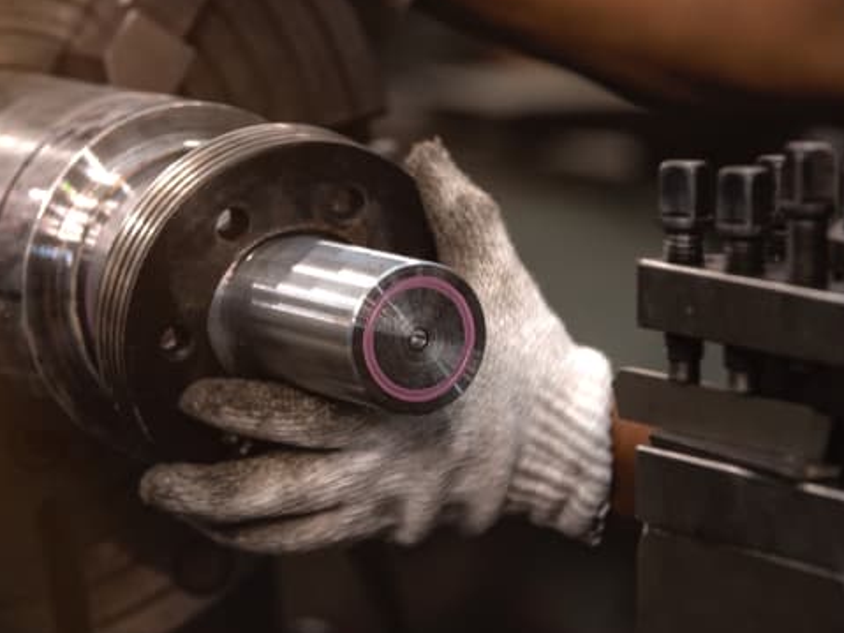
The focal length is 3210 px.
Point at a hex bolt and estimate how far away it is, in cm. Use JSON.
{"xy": [684, 244], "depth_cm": 115.5}
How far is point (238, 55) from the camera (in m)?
1.442
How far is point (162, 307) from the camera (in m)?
1.193
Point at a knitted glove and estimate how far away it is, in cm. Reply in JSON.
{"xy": [418, 455], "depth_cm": 128.4}
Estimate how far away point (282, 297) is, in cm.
117.5
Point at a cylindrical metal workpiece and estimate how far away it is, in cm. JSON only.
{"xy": [347, 325], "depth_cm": 115.0}
